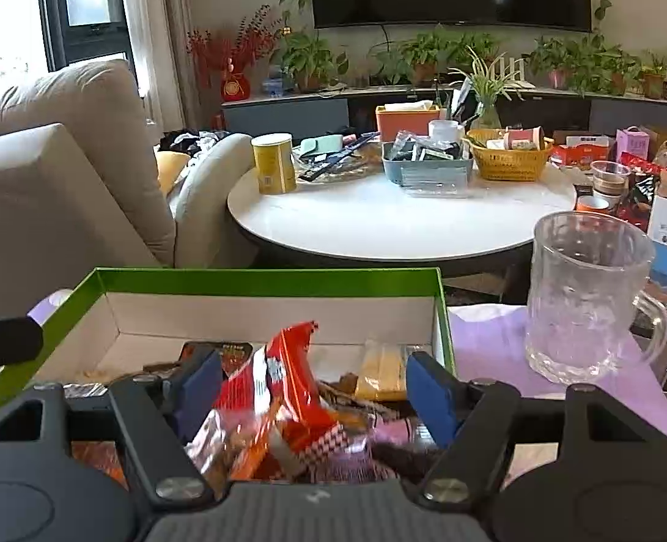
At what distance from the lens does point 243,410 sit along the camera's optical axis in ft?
0.748

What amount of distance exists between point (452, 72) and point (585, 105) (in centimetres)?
77.7

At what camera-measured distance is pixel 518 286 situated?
0.697m

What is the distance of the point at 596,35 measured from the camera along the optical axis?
2.020 metres

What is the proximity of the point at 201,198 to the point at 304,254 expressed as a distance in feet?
0.924

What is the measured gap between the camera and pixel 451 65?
7.004ft

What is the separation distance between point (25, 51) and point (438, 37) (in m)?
1.995

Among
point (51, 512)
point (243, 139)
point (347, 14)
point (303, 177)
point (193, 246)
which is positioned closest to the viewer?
point (51, 512)

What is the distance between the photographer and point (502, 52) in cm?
217.6

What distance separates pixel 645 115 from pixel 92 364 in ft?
9.162

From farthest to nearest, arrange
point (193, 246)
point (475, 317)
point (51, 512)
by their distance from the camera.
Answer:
point (193, 246) > point (475, 317) > point (51, 512)

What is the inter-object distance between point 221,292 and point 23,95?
494mm

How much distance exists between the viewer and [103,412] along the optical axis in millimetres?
81

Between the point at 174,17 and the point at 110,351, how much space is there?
2319mm

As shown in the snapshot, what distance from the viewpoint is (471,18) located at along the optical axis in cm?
209.1

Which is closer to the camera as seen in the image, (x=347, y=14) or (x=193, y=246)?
(x=193, y=246)

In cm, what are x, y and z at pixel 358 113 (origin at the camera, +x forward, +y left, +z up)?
(226.8, -13.5, 81.6)

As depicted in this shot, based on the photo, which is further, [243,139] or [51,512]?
[243,139]

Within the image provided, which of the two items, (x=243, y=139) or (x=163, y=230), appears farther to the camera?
(x=243, y=139)

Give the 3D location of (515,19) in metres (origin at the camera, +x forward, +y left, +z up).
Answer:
(2.054, -1.007, 1.347)

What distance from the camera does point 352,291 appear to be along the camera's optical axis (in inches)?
12.91

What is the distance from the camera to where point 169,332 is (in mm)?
365

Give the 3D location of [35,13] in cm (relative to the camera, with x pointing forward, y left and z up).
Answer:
(136.6, 124.2, 106.5)
